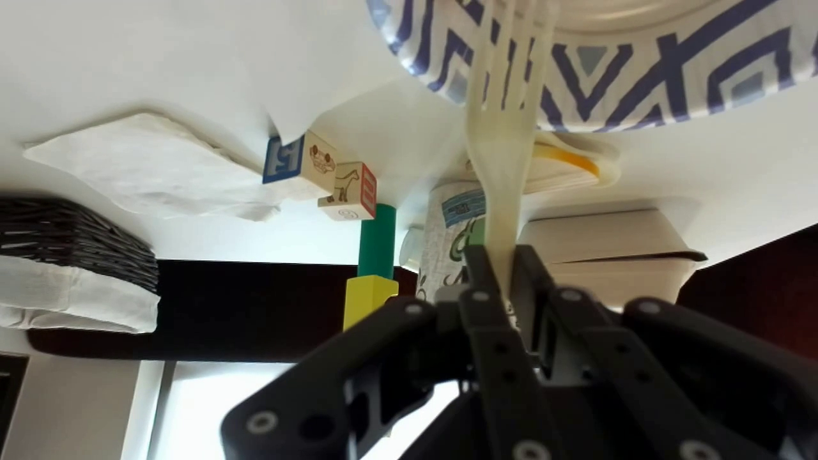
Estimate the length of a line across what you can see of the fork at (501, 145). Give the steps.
True size: about 2.4 cm
Edges: (466, 140), (532, 151)
Size in pixels = sqrt((532 - 466)^2 + (151 - 140)^2) = 67 px
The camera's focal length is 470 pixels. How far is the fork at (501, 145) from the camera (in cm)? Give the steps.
Depth = focal length * true size / size in pixels = 470 * 2.4 / 67 = 16.8 cm
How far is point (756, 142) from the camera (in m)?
0.274
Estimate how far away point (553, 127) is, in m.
0.195
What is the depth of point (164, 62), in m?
0.218
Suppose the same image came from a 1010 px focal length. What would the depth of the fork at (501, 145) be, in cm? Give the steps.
Depth = focal length * true size / size in pixels = 1010 * 2.4 / 67 = 36.2 cm
